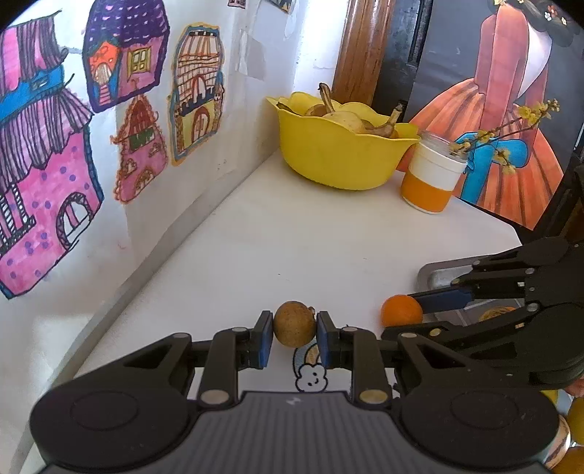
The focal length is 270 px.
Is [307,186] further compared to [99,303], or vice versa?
[307,186]

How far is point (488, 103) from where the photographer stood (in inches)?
19.16

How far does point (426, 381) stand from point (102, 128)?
0.532ft

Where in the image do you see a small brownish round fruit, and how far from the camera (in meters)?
[294, 328], 0.143 meters

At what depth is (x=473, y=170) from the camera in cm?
61.3

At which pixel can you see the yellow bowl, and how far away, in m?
(329, 153), 0.295 m

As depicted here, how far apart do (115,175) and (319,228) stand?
20.5cm

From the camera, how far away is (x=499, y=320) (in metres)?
0.111

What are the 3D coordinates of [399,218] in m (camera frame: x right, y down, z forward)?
(0.136, -0.044, 0.329)

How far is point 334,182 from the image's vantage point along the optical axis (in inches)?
12.98

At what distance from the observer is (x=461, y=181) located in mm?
646

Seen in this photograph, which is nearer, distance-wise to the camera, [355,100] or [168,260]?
[168,260]

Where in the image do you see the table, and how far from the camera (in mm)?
[292, 237], 261 mm

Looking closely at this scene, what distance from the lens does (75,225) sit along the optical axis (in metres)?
0.097

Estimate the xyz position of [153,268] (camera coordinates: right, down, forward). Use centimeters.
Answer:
(-10.6, 1.1, 18.5)

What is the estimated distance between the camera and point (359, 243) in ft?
0.897

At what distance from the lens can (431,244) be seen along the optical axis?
0.987 ft

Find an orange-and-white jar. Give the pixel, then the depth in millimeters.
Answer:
[431,179], 326 millimeters

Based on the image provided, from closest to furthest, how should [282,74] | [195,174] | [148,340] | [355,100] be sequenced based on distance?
[148,340] → [195,174] → [282,74] → [355,100]

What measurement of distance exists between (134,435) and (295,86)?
1.668ft

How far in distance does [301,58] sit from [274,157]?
0.649ft
